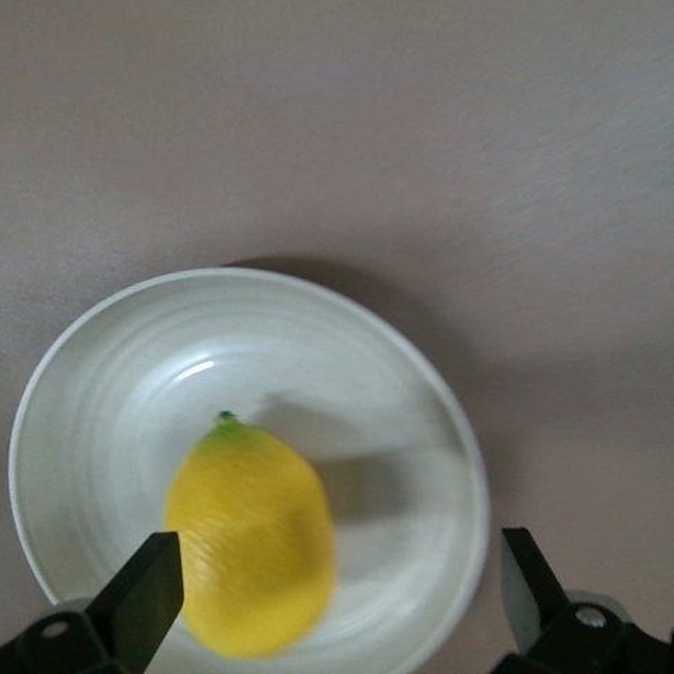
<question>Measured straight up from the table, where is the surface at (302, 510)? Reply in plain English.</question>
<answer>It's 1.9 in up.</answer>
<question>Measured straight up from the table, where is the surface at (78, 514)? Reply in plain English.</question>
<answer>Its height is 0.8 in.</answer>
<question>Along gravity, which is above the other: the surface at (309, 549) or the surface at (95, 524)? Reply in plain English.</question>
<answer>It's the surface at (309, 549).</answer>
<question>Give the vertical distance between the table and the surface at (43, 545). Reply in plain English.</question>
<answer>It's 1.1 in up.</answer>
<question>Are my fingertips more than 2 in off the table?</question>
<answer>yes</answer>
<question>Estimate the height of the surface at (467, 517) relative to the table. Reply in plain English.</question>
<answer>It's 0.6 in up.</answer>
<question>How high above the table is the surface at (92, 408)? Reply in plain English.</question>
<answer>It's 0.7 in up.</answer>
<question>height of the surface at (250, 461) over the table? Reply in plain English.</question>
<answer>It's 1.8 in up.</answer>
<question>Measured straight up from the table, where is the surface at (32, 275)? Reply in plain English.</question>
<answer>It's 0.0 in up.</answer>
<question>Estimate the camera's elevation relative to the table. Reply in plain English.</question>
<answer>It's 8.6 in up.</answer>
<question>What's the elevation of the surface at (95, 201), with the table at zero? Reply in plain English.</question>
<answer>Its height is 0.0 in.</answer>
